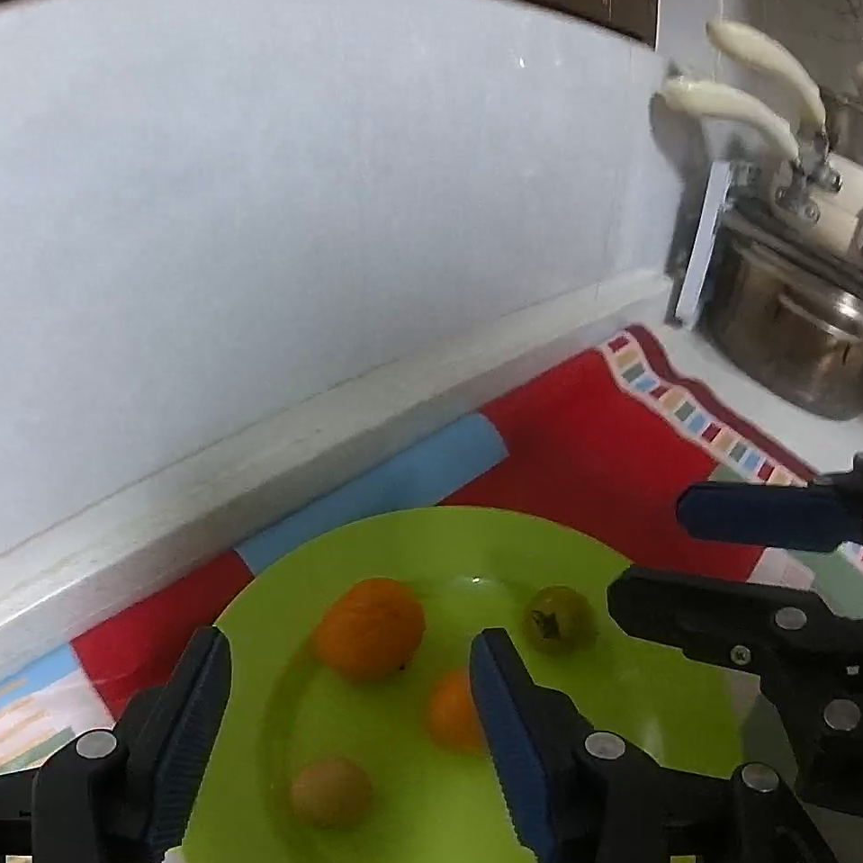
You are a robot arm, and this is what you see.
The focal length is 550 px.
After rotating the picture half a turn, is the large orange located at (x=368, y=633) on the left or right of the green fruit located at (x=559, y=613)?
Right
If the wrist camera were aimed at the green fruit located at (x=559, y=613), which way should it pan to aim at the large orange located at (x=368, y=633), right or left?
Left
